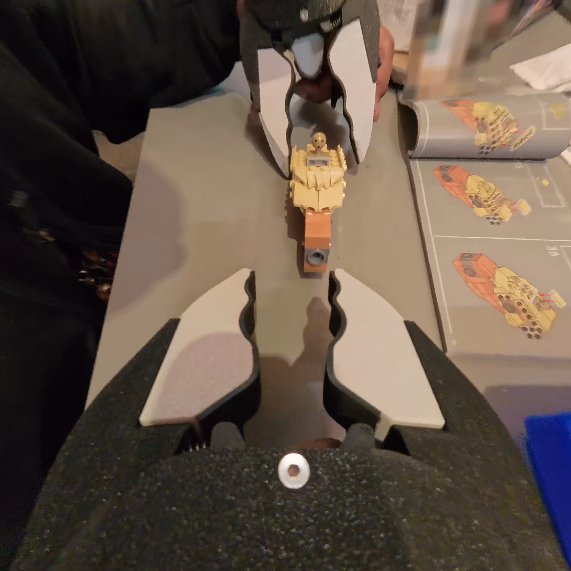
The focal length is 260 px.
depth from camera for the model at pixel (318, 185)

0.172 metres

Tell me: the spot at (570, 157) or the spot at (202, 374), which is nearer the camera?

the spot at (202, 374)

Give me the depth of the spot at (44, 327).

0.168 metres

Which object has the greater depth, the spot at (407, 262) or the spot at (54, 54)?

the spot at (54, 54)

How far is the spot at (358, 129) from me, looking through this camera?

0.216 metres

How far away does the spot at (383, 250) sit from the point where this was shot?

0.209 metres

